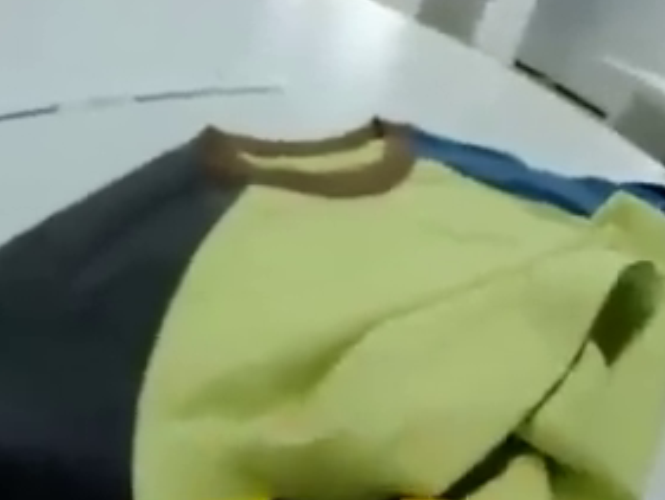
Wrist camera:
Question: What is the distance between the camera and point column 580, row 55?
A. 207.8cm
B. 415.9cm
C. 832.3cm
Answer: B

Question: How far off is point column 446, row 5 from whoever took this picture?
A. 386.4cm
B. 176.2cm
C. 847.3cm
D. 1857.9cm
Answer: A

Question: Point column 585, row 202 or point column 524, row 491: which one is nearer the camera?
A. point column 585, row 202
B. point column 524, row 491
Answer: B

